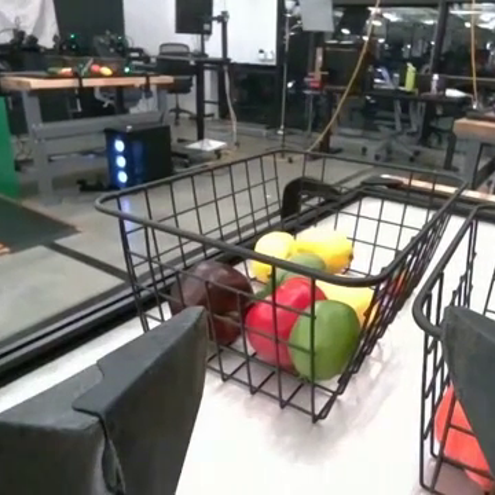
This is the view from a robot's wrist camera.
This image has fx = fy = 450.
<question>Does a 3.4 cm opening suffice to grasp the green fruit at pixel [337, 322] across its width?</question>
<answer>no</answer>
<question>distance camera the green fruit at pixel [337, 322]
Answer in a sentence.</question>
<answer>The camera sees the green fruit at pixel [337, 322] at a depth of 29.6 cm.</answer>
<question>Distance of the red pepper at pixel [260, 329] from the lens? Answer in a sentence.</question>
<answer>The camera's distance to the red pepper at pixel [260, 329] comes out to 32.5 cm.</answer>
